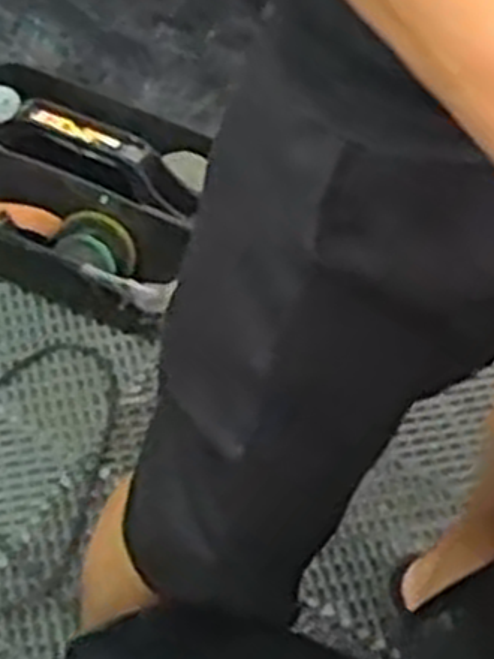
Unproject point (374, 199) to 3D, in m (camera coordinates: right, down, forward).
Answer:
(0.053, -0.054, 0.496)

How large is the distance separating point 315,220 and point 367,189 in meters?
0.03

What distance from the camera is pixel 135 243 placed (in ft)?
4.51

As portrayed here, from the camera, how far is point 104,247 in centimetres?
136.9

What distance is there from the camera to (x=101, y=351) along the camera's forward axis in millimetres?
1358

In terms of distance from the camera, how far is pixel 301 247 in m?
0.52

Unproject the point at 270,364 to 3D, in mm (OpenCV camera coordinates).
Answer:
(10, 15, 550)

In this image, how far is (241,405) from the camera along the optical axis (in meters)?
0.56

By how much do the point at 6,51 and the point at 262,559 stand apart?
1.01 m

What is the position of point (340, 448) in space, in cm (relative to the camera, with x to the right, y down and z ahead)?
(4.9, 6.2, 64.8)

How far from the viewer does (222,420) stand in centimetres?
56.6

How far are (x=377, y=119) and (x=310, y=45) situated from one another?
4.9 centimetres

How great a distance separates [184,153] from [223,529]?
82.4 cm

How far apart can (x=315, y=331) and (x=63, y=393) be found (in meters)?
0.82

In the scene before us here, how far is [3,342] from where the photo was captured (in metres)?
1.36

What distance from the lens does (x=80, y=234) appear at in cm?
136.1

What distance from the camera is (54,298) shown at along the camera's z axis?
1390mm

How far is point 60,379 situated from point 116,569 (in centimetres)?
56.5
